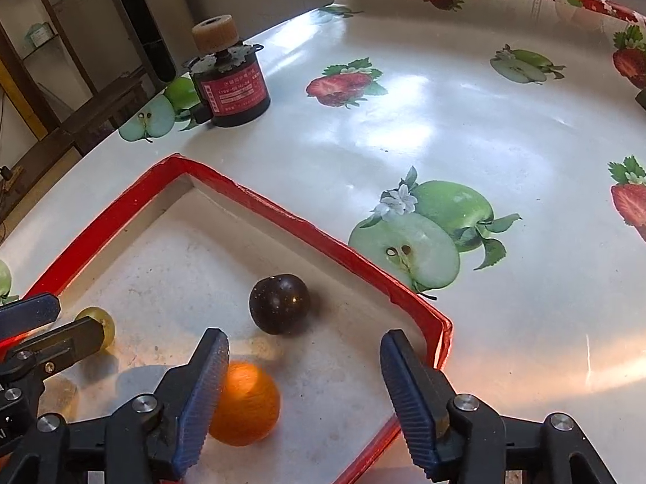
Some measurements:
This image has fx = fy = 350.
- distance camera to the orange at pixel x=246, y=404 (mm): 116
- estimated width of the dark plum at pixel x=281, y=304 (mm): 28
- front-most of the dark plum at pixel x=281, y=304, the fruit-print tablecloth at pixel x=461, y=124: dark plum
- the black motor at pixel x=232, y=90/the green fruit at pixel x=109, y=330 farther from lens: black motor
